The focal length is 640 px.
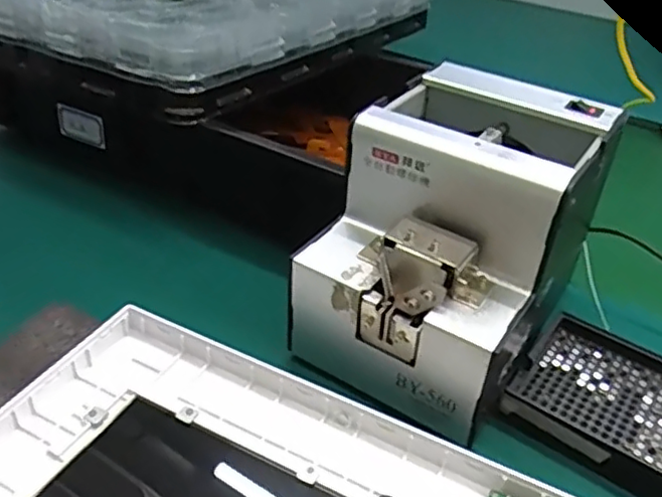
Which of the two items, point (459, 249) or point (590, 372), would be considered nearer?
point (459, 249)

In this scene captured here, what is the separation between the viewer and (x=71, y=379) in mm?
373

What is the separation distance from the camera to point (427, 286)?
0.33 meters

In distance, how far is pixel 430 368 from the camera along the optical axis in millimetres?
341

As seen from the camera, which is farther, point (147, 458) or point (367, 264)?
point (147, 458)

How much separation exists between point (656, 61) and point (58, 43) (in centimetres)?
80.5

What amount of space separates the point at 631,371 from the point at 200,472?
91.3 cm

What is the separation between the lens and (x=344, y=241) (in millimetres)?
377

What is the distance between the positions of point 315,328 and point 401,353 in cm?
6.1

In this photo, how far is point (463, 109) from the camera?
16.55 inches

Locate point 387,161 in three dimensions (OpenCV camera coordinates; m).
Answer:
(0.032, -0.049, 0.363)

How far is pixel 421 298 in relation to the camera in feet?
1.09

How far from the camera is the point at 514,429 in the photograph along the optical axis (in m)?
0.37

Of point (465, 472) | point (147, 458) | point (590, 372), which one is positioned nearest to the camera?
point (465, 472)

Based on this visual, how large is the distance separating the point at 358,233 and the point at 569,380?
15.5 centimetres

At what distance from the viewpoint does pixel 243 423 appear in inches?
13.78

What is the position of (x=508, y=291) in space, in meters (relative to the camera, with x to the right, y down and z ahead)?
(0.095, 0.023, 0.347)

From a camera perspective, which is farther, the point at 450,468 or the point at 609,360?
the point at 609,360

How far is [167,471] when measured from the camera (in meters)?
1.13

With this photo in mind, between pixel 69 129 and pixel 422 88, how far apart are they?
1.135 feet

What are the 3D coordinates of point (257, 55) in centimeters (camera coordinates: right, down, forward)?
(-5.9, -15.5, 51.8)

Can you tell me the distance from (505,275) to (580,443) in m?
0.10

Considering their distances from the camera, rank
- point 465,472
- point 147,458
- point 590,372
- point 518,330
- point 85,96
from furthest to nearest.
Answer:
point 147,458 → point 85,96 → point 590,372 → point 518,330 → point 465,472
